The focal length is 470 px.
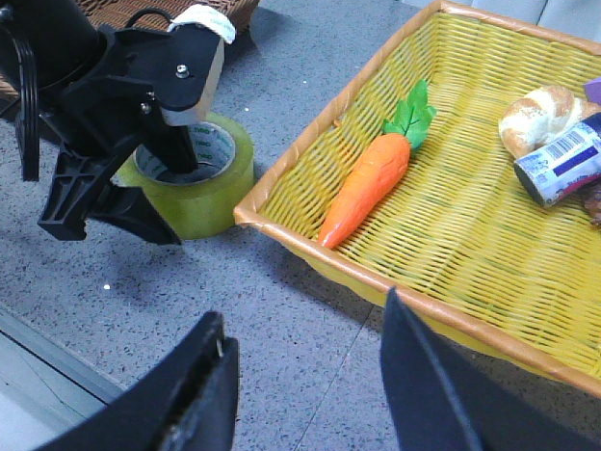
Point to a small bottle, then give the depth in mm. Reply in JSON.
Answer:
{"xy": [565, 157], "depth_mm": 383}

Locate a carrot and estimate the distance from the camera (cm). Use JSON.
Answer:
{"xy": [368, 187], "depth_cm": 37.7}

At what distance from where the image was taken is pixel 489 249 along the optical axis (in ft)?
1.251

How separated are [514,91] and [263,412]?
43.0 centimetres

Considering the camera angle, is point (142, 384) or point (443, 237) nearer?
point (142, 384)

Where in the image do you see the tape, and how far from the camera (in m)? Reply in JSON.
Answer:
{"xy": [214, 191], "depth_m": 0.358}

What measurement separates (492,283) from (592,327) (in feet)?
0.232

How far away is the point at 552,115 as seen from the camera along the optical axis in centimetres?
43.0

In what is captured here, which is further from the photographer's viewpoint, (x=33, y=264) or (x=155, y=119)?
(x=33, y=264)

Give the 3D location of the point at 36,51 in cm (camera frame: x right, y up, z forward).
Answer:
(-12.9, 8.5, 23.0)

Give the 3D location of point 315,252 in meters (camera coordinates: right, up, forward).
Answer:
(0.009, -0.016, 0.289)

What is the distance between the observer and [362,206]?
0.370m

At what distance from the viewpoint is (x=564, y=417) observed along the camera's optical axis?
1.010 feet

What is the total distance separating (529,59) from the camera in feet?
1.649

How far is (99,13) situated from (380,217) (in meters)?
0.469

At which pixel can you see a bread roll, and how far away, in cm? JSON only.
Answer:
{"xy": [541, 115], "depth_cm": 43.0}

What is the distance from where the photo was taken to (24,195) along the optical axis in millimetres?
409

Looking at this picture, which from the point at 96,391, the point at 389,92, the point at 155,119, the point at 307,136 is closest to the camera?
the point at 155,119

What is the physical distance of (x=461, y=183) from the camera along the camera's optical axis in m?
0.435

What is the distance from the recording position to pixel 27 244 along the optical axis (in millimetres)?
376

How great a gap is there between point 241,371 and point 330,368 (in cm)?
6.0
